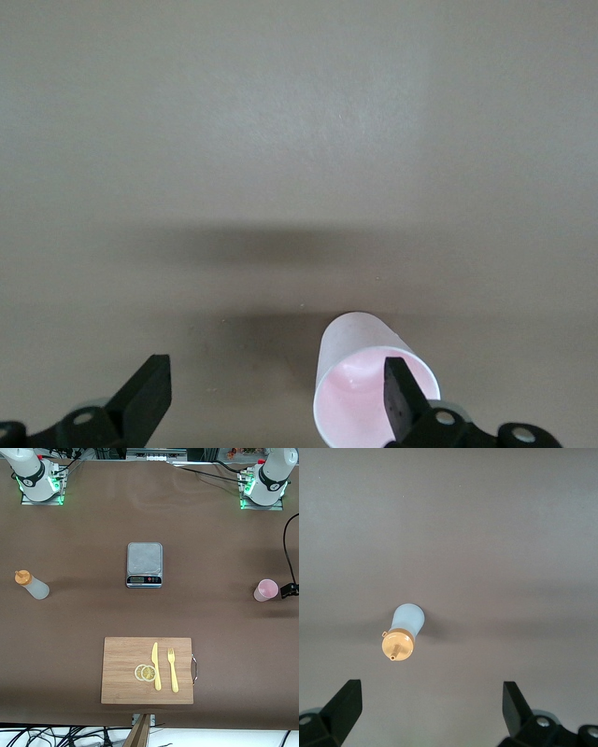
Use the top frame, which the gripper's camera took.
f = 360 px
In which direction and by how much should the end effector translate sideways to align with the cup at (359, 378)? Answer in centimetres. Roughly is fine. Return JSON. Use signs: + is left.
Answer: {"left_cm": -6}
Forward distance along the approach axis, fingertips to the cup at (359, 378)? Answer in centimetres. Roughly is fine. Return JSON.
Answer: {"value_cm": 12}
